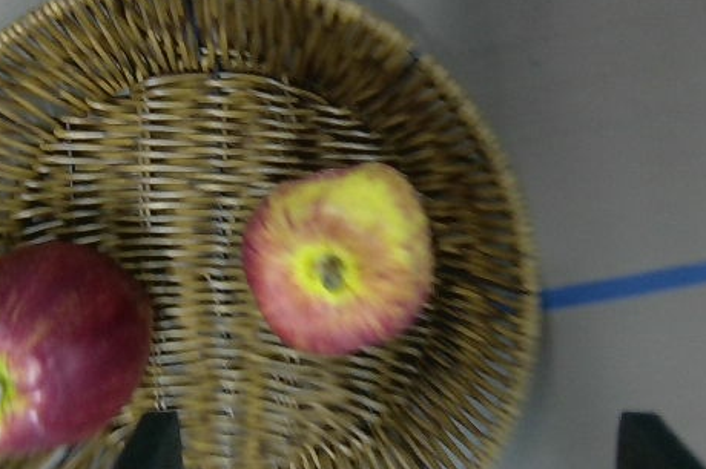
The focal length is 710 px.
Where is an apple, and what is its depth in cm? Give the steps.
Pixel: (336, 244)
Edge pixels: (251, 287), (430, 233)
Size in the image = sqrt((430 - 251)**2 + (287 - 233)**2) = 187 px
Real size ~ 6.4 cm
Distance from the camera = focal length * real size / size in the image = 710 * 6.4 / 187 = 24.3 cm
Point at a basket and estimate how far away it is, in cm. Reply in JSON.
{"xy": [128, 121], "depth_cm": 29.2}
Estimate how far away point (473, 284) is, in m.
0.29
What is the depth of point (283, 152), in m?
0.29
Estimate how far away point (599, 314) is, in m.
0.31
